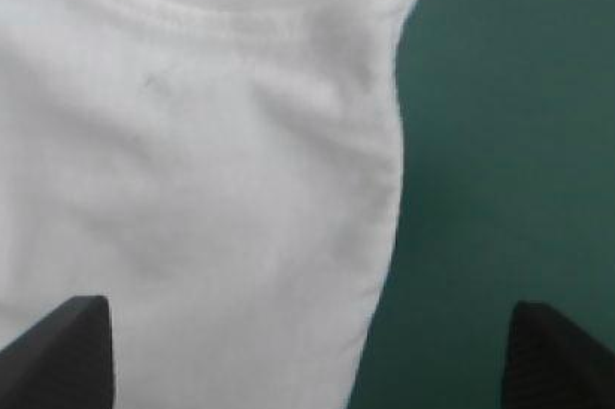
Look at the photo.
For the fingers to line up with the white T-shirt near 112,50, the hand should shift 5 cm to the left.
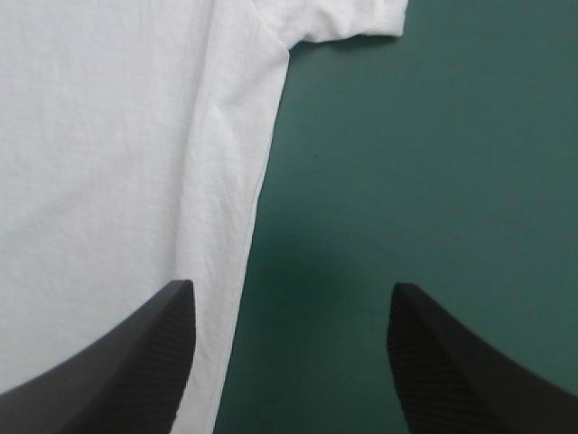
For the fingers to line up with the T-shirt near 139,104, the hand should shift 8 cm to the left.
